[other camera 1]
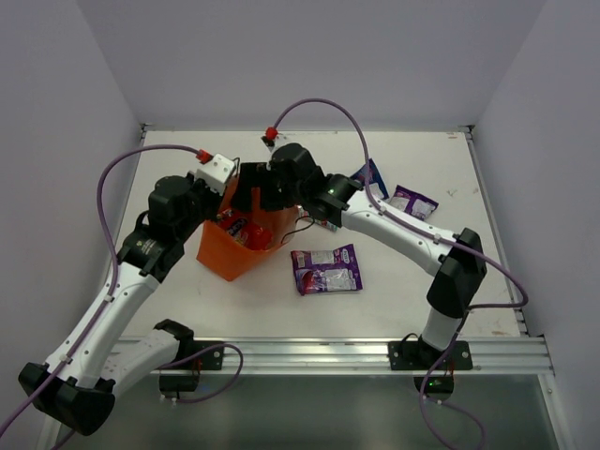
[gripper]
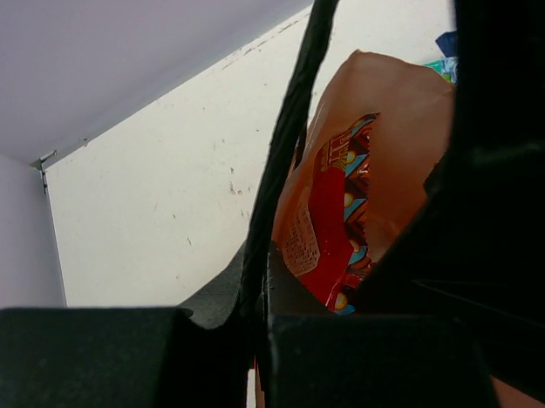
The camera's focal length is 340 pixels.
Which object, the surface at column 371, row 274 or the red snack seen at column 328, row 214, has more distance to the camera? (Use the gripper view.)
The red snack seen at column 328, row 214 is further away.
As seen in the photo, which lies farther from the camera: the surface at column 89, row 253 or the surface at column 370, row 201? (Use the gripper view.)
The surface at column 89, row 253 is further away.
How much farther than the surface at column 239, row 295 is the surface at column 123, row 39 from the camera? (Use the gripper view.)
The surface at column 123, row 39 is farther by 430 millimetres.
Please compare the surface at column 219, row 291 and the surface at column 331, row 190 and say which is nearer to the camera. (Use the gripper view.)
The surface at column 219, row 291.
